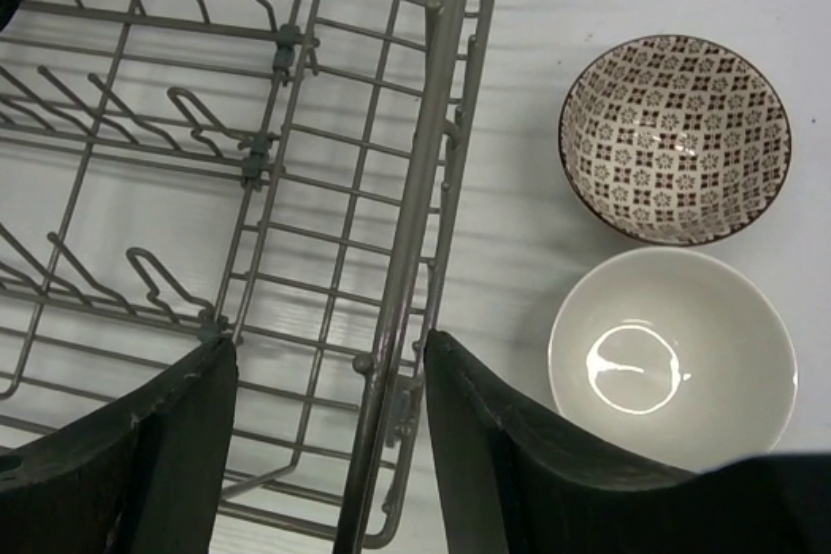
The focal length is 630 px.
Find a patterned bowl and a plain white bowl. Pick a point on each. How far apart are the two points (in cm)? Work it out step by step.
Patterned bowl: pixel (674, 137), depth ~ 37.2 cm
Plain white bowl: pixel (671, 359), depth ~ 34.5 cm
Offset across the image ~ 13.0 cm
Depth offset = 37.2 - 34.5 = 2.7 cm
Distance = sqrt(offset across the image**2 + depth offset**2) = sqrt(13.0**2 + 2.7**2) = 13.3 cm
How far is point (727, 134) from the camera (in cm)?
35.2
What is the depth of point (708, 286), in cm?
31.9
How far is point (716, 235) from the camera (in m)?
0.31
